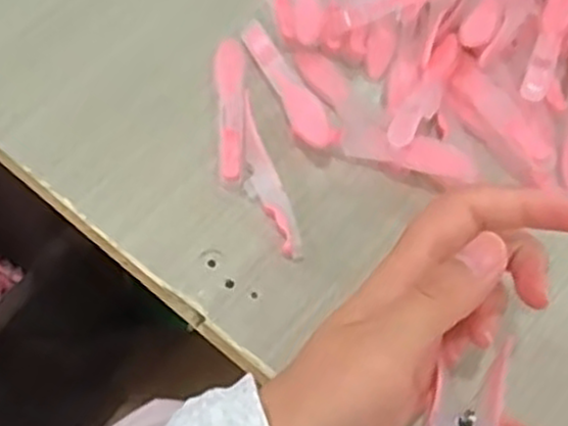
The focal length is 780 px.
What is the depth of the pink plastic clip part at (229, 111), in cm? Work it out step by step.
Endpoints: (229, 39), (229, 183)
Actual size ≈ 6.4 cm
Size in pixels = 183 - 39 = 144 px
Distance from the camera = focal length × actual size / size in pixels = 780 × 6.4 / 144 = 34.7 cm
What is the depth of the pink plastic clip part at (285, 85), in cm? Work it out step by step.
Endpoints: (254, 21), (325, 149)
Actual size ≈ 6.5 cm
Size in pixels = √((325 - 254)² + (149 - 21)²) = 146 px
Distance from the camera = focal length × actual size / size in pixels = 780 × 6.5 / 146 = 34.7 cm
